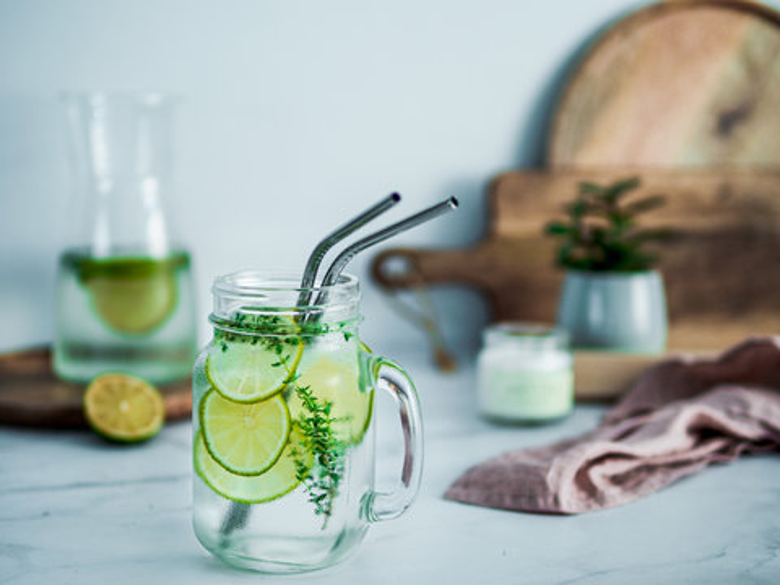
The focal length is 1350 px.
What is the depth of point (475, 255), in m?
1.04
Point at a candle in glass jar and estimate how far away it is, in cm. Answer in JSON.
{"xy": [525, 372], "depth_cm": 85.9}
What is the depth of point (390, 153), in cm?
104.4
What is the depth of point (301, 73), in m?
1.01
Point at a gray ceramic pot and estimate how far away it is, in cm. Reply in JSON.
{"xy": [615, 311], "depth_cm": 93.3}
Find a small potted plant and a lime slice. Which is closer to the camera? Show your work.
Small potted plant: at (610, 270), depth ≈ 94.5 cm
Lime slice: at (259, 483), depth ≈ 61.7 cm
Comparison: 61.7 < 94.5
Closer to the camera: lime slice
